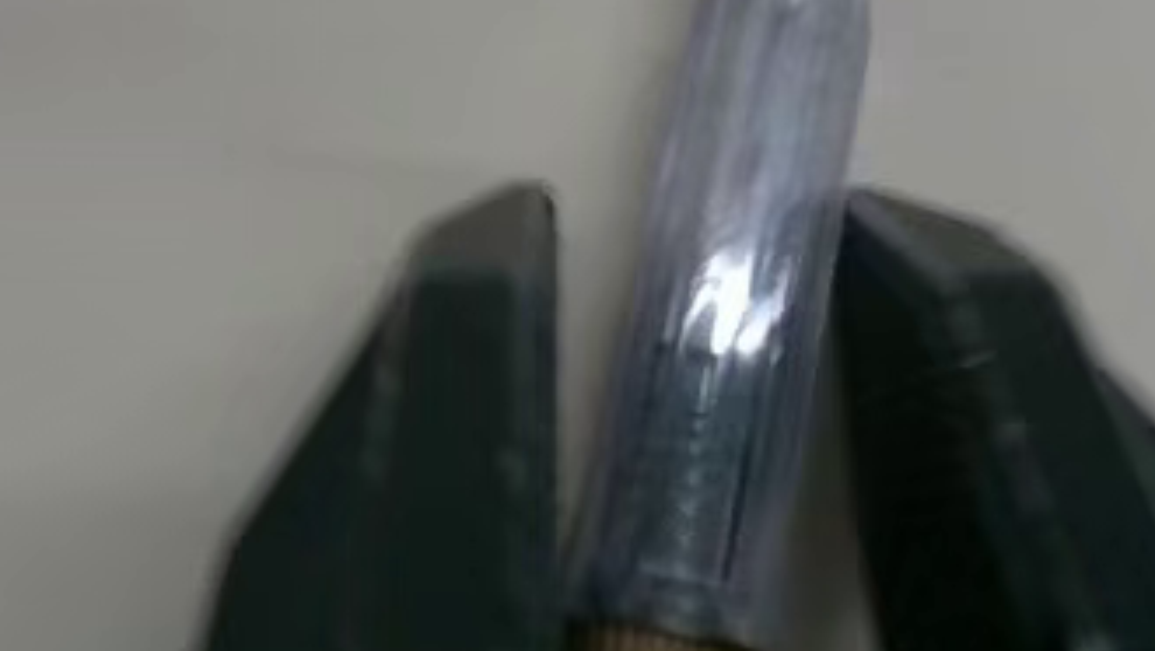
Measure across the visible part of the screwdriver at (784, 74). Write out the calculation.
Real size ≈ 1.3 cm
Edge pixels: (687, 58), (860, 87)
Size in the image = √((860 - 687)² + (87 - 58)²) = 175 px
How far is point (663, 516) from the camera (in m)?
0.088
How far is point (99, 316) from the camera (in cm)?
9.6
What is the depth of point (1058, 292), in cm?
7.6
